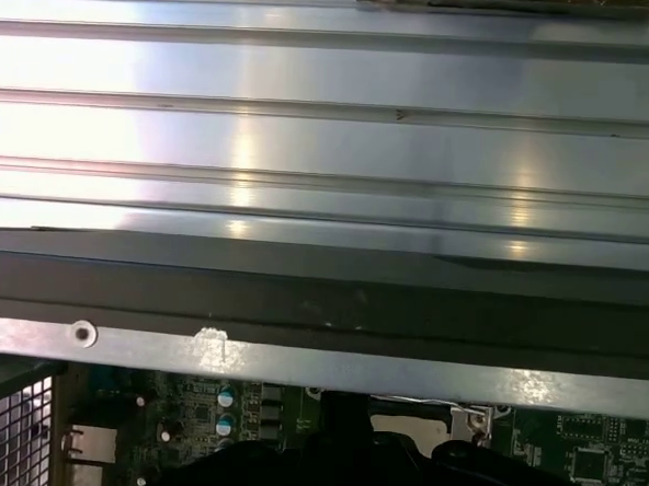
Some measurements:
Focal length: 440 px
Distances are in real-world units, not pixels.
[request] Estimate the distance that separates point x=41, y=211 and point x=215, y=80. Round it. Spell it out.
[reply] Thirteen centimetres.
[request] Identify the one closer to the camera: point x=41, y=211 or point x=354, y=330.
[reply] Point x=354, y=330.
[request] Does point x=215, y=80 appear deeper in the image than point x=292, y=286? Reply YES or NO.
[reply] YES.
[request] Distance between point x=481, y=345 and point x=292, y=286 please
Round it. Spell it out.
[reply] Three centimetres.
[request] Which is nearer in depth, point x=147, y=459 or point x=481, y=345?
[reply] Point x=481, y=345.
[request] Can you tell how far point x=471, y=45 is from the camera? Round it. Spell it out.
[reply] Twenty-four centimetres.
